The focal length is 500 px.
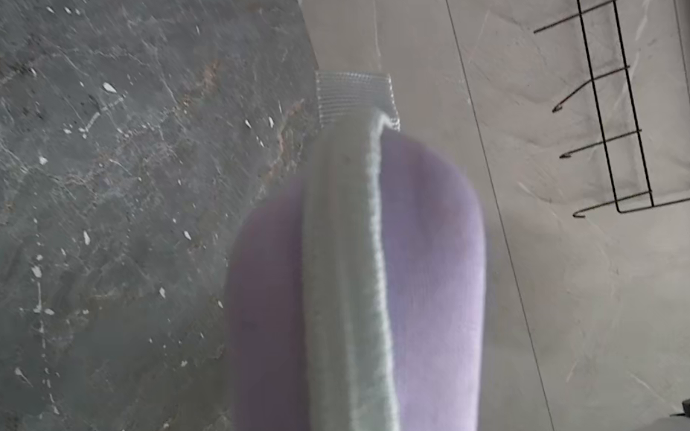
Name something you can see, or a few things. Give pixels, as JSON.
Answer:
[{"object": "grey zip band", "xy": [348, 374]}]

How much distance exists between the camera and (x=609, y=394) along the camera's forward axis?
0.72 metres

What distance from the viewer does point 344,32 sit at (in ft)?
2.41

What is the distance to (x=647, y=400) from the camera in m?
0.70

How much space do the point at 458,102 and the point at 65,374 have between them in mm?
584

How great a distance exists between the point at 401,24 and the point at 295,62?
0.17 m

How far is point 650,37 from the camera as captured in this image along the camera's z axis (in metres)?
0.61

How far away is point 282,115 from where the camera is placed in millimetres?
568

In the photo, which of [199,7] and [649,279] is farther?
[649,279]

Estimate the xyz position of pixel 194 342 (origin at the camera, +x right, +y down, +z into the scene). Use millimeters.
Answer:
(-106, 85, 351)

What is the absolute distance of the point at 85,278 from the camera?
289 mm

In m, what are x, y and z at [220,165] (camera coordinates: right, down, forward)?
(-0.106, -0.039, 0.437)

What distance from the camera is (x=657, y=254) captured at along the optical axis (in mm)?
659

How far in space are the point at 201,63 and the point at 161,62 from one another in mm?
53

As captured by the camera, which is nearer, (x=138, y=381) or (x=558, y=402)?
(x=138, y=381)

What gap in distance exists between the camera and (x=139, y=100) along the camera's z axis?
36.8cm

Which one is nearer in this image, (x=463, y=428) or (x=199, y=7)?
(x=463, y=428)

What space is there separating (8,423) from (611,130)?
68.1 centimetres
